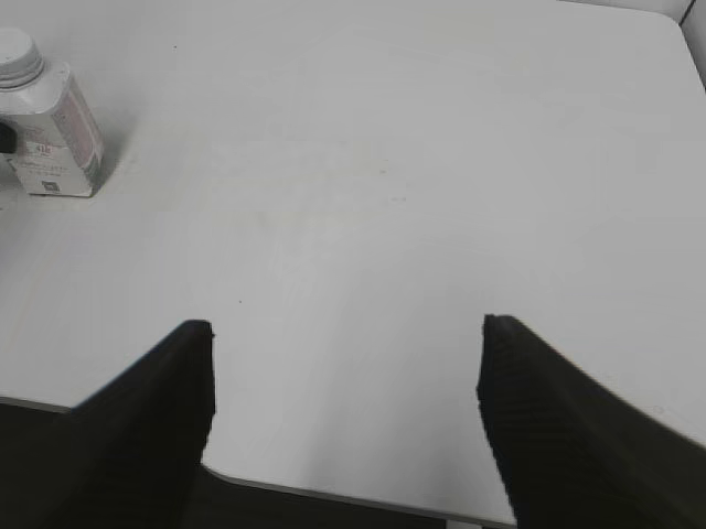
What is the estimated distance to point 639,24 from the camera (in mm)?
625

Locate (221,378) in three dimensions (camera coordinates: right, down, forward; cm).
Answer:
(-8.8, 8.8, 35.5)

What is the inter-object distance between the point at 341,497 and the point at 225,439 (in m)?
0.078

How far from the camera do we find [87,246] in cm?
41.4

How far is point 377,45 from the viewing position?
1.911 ft

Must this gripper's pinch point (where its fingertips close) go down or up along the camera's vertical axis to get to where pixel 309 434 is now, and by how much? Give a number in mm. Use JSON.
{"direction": "down", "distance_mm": 92}

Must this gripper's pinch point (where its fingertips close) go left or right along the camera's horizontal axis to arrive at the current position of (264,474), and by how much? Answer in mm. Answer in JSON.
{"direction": "left", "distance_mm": 53}

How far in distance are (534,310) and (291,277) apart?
0.589 ft

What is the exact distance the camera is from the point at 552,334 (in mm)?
383

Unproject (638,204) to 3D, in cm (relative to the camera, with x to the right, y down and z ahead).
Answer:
(23.8, -3.4, 46.0)

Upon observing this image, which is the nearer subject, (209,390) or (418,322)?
(209,390)

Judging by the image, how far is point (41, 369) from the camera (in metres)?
0.354

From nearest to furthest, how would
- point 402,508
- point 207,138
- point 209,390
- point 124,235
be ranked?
point 209,390
point 402,508
point 124,235
point 207,138

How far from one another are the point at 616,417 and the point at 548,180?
1.389 ft

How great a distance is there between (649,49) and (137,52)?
546 mm

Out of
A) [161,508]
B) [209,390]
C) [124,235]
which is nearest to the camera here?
[161,508]

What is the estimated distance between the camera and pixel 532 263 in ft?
1.377

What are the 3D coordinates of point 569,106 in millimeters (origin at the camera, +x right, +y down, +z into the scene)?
(210, -136, 535)

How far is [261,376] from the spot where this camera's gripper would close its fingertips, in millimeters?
251

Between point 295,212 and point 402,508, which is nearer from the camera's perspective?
point 402,508

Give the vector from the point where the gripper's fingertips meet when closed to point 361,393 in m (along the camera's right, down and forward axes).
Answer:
(0.005, 0.072, 0.231)

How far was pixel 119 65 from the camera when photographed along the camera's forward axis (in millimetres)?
546

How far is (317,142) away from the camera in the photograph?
0.492m

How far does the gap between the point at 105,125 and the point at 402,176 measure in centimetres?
27.3

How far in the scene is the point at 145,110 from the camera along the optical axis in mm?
507
